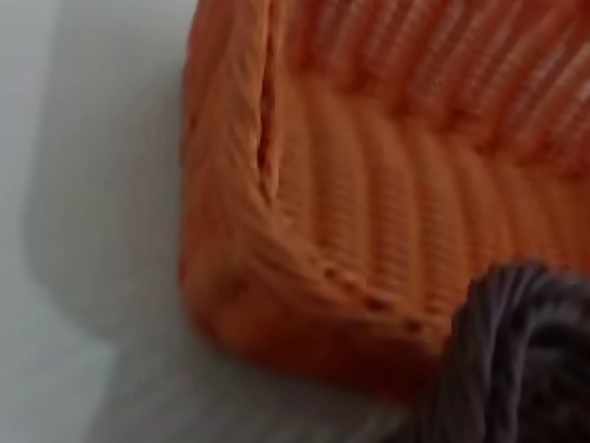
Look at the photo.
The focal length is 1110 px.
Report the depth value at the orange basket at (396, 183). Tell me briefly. About 463 millimetres from the camera.
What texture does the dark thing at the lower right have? Ridged, with curved grooves
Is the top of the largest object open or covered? Open
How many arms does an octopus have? Eight arms
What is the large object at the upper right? It is an orange woven basket.
